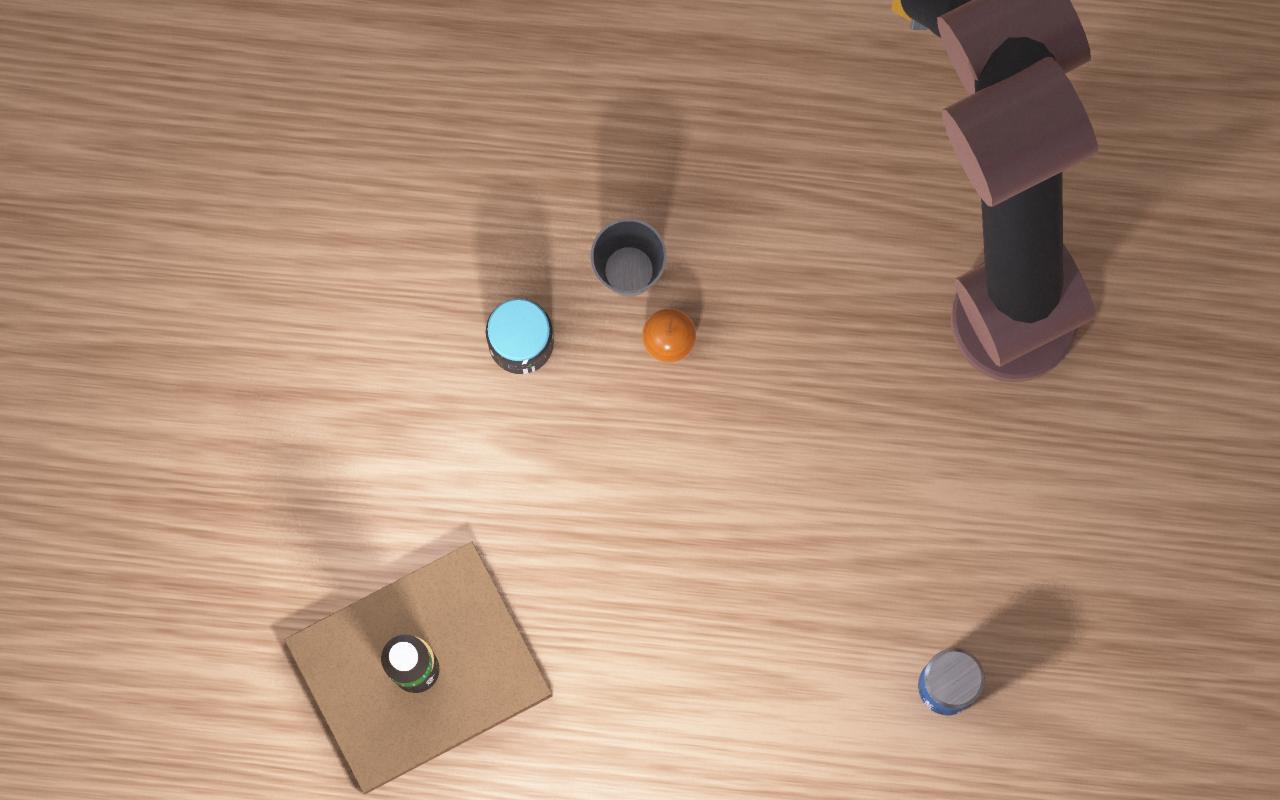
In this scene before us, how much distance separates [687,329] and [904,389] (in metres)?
0.257

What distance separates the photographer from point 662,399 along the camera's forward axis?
16.451 feet

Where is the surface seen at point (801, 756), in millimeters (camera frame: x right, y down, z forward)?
(180, 397, 4960)

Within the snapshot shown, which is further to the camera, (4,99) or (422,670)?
(4,99)

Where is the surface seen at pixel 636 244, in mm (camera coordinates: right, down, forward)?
(-4, -175, 5019)

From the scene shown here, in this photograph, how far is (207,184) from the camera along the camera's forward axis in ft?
16.564

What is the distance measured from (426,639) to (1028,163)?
99.0 cm

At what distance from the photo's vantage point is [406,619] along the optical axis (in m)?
4.949

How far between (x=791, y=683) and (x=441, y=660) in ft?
1.285

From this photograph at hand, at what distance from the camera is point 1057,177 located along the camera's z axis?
4.460 metres

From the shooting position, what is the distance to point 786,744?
4.962 m

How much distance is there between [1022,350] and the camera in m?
4.848

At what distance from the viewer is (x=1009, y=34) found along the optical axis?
4.420 metres

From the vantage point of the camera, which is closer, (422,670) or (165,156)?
(422,670)

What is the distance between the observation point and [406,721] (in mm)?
4934

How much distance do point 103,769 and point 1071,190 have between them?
1.269 m
